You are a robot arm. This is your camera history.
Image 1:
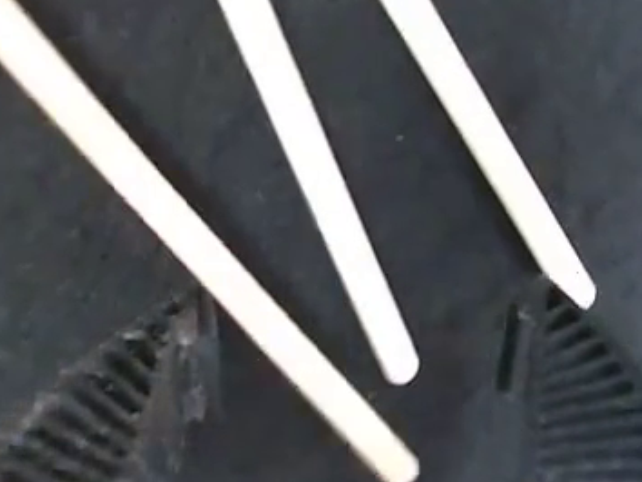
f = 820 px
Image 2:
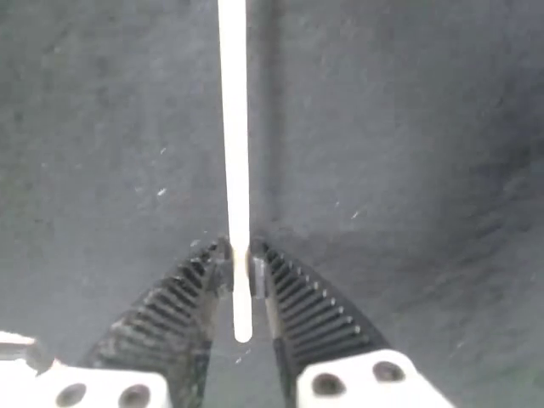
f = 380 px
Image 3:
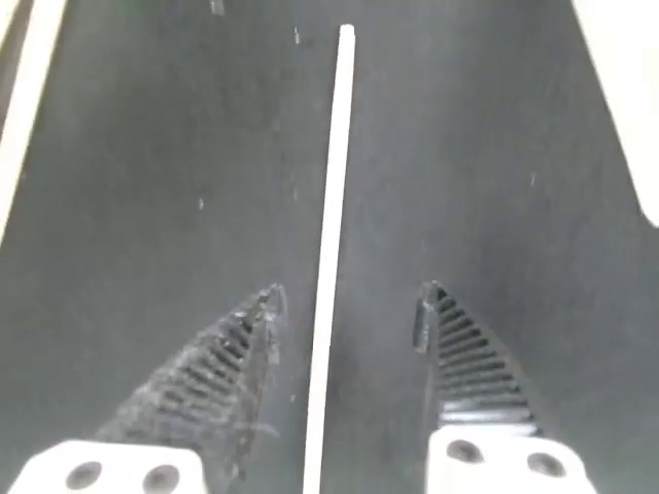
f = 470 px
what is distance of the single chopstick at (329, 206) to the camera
16.2 cm
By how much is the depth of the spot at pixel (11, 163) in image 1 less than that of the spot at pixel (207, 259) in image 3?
5.0 cm
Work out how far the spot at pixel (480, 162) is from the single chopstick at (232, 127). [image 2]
8.2 cm
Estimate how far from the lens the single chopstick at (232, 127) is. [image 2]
11.6 cm
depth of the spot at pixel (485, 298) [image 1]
14.3 cm
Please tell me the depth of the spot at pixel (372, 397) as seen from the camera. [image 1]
14.1 cm
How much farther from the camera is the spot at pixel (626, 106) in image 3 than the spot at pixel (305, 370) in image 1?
3.3 cm
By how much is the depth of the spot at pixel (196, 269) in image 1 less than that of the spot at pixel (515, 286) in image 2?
2.6 cm
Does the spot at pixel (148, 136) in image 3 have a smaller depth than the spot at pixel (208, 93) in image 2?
no
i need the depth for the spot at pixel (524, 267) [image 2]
14.5 cm
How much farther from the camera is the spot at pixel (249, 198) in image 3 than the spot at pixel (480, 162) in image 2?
3.1 cm
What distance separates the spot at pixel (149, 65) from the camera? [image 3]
14.6 cm
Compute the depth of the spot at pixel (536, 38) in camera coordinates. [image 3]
16.1 cm
